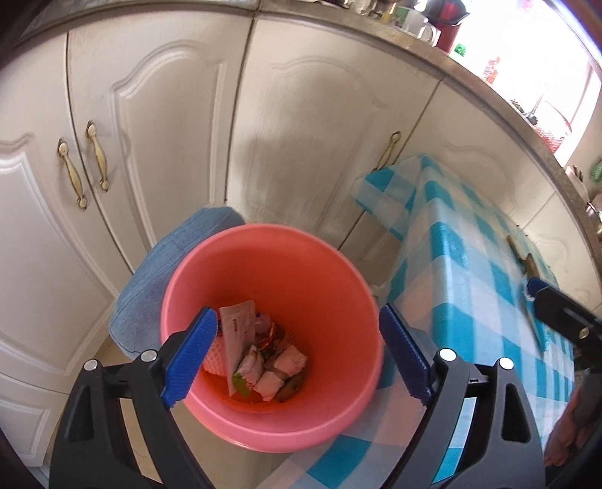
Input: From the camera, how far is the pink bucket at (301, 421)?
(A) 0.173 m (B) 0.322 m
Output: A
Input: Calculate the distance from the spot at (211, 93) to the pink bucket at (301, 421).
(A) 0.292 m (B) 2.346 m (C) 0.585 m (D) 1.172 m
Output: C
Input: If I'm looking through this camera, how far away is the spot at (166, 100)?
(A) 0.183 m (B) 0.848 m (C) 0.305 m (D) 0.509 m
Output: C
Input: Please compare the spot at (483, 274) and the spot at (211, 93) and say which is nearer to the camera.
(A) the spot at (211, 93) (B) the spot at (483, 274)
Output: B
Input: The spot at (247, 347) vs the spot at (468, 315), which is nearer the lens?
(A) the spot at (247, 347) (B) the spot at (468, 315)
Output: B
Input: Distance from the spot at (247, 347) to the spot at (483, 274)?
(A) 0.603 m (B) 0.190 m (C) 0.338 m
Output: C
